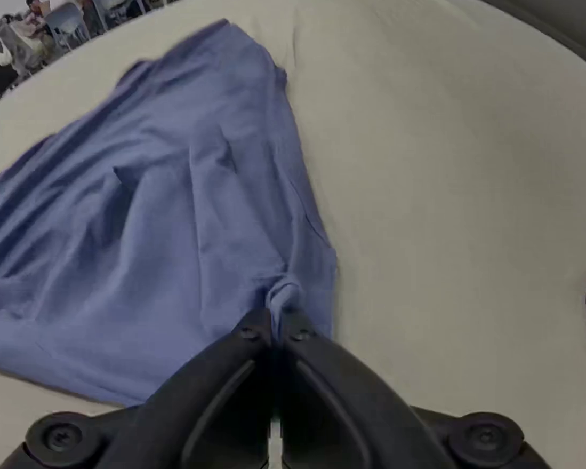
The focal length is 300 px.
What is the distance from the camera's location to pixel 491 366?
135 mm

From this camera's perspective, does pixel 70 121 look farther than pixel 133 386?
Yes

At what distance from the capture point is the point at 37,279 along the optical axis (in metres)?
0.18

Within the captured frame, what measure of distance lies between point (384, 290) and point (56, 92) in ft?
2.90

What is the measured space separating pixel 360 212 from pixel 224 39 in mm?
348

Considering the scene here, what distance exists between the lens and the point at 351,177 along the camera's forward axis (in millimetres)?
224

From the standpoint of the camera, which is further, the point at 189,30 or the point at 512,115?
the point at 189,30

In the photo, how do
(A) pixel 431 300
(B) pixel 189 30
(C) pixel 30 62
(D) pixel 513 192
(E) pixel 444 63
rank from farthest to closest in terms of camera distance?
(C) pixel 30 62 → (B) pixel 189 30 → (E) pixel 444 63 → (D) pixel 513 192 → (A) pixel 431 300

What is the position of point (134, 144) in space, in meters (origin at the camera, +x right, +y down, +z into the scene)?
(-0.176, -0.096, 0.295)

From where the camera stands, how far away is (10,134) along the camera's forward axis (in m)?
0.52

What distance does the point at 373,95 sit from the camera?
0.28 metres

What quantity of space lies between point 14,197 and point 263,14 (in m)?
0.55

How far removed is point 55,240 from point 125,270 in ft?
0.53

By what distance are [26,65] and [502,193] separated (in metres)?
4.29

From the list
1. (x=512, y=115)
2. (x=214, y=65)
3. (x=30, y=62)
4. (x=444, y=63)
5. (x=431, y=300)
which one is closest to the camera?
(x=431, y=300)

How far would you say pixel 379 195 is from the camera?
0.690ft

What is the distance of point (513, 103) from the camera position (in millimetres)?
234

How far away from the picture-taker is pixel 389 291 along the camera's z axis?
0.17m

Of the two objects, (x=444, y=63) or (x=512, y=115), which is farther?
(x=444, y=63)

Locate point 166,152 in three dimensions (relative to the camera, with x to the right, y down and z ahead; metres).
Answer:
(-0.123, -0.077, 0.268)

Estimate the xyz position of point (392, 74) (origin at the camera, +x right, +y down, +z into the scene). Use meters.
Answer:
(0.112, -0.171, 0.291)

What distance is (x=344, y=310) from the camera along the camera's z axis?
0.564 ft

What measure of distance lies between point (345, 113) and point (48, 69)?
1.40 metres
